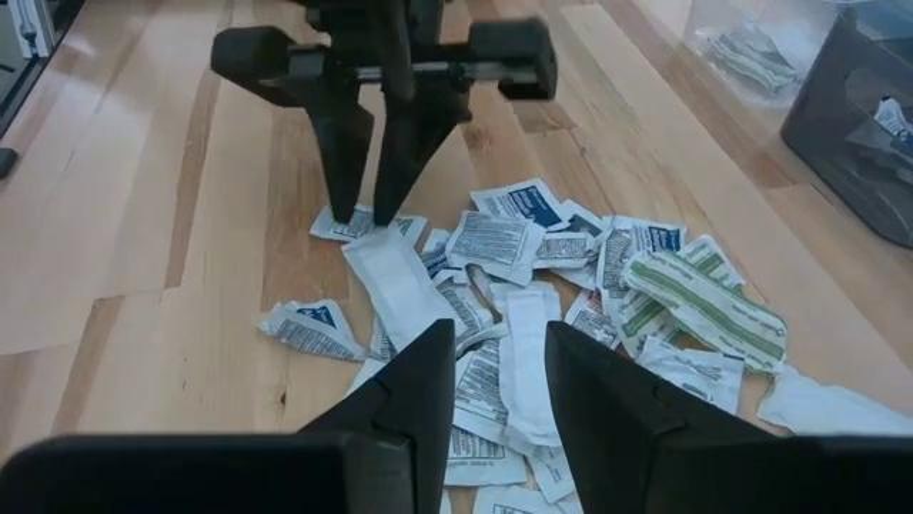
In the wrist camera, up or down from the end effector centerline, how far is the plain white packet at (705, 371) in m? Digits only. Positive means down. 0.067
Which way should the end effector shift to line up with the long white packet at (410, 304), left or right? left
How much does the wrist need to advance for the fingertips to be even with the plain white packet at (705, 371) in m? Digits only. 0.084
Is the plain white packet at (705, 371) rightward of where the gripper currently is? Yes
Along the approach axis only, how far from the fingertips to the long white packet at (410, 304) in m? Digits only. 0.113
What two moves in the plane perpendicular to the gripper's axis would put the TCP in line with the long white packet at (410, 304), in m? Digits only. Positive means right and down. (-0.034, 0.046)
